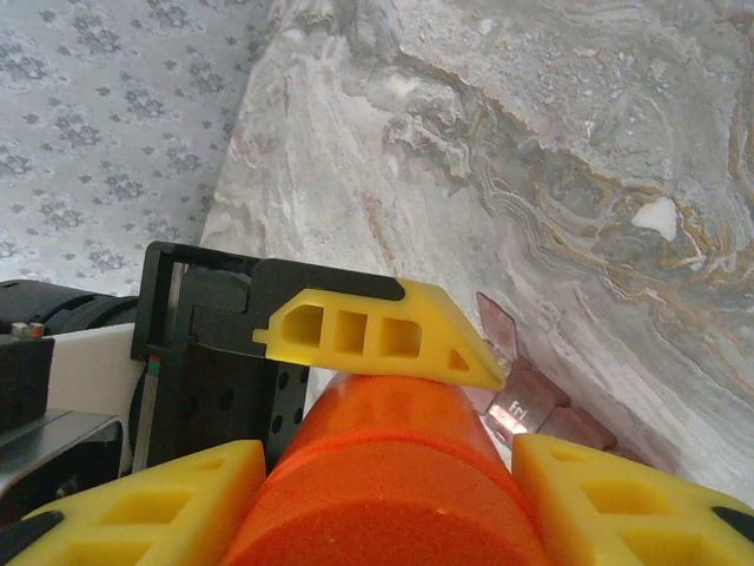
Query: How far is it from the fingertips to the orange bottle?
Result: 37 millimetres
